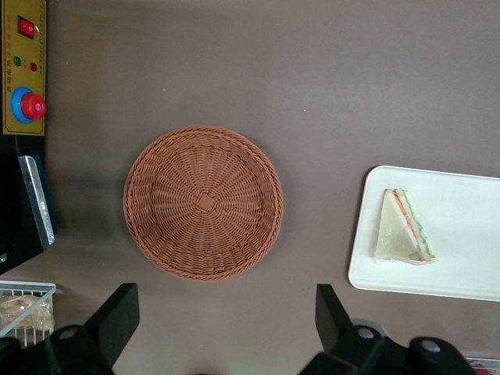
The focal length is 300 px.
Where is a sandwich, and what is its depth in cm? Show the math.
Location: (401, 241)
Opposite edges: (404, 261), (413, 199)
Size in pixels = √((413 - 404)² + (261 - 199)²) = 63 px
Physical size ≈ 12.5 cm
Distance from the camera = focal length × physical size / size in pixels = 300 × 12.5 / 63 = 59.5 cm
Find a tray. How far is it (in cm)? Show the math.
Location: (457, 205)
Opposite edges: (423, 293), (434, 171)
Size in pixels = √((434 - 423)² + (293 - 171)²) = 122 px
Physical size ≈ 26.6 cm
Distance from the camera = focal length × physical size / size in pixels = 300 × 26.6 / 122 = 65.4 cm
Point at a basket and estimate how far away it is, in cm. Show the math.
Location: (204, 194)
Opposite edges: (123, 203), (283, 203)
Size in pixels = 283 - 123 = 160 px
Physical size ≈ 29.1 cm
Distance from the camera = focal length × physical size / size in pixels = 300 × 29.1 / 160 = 54.6 cm
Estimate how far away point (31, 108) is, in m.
0.49
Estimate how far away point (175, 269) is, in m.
0.58
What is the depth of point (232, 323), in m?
0.66
